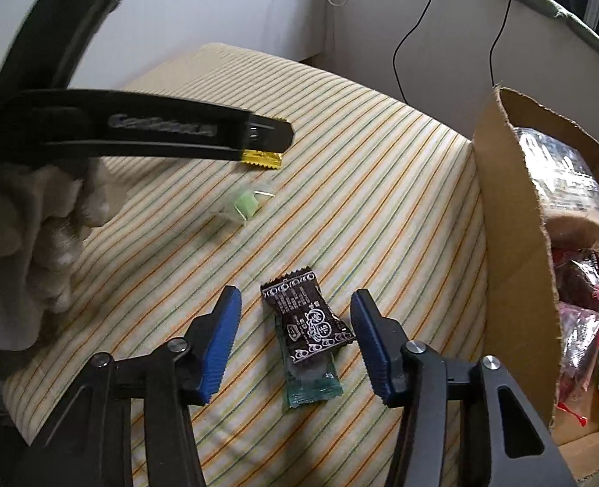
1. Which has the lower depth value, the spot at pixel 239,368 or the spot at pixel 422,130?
spot at pixel 239,368
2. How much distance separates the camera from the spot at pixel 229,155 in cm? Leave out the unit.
8.7
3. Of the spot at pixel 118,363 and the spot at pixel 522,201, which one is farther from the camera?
spot at pixel 522,201
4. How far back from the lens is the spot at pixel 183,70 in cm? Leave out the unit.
25.7
